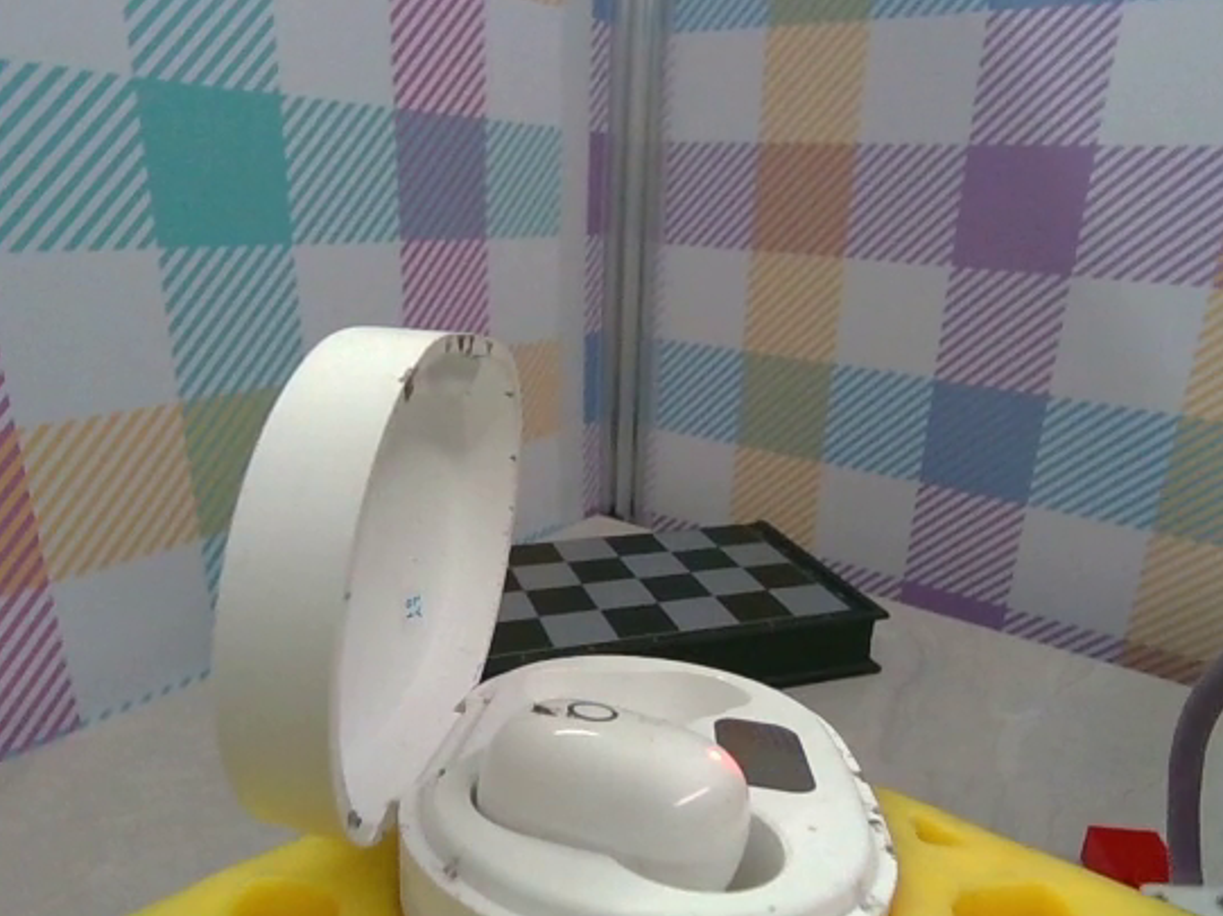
| length of the earbud | 0.8 inches |
| greater camera distance (the earbud, the red block) | the red block |
| the charging case depth estimate | 2.2 inches |
| the earbud measured width | 0.4 inches |
| the hinged lid camera distance | 3.5 inches |
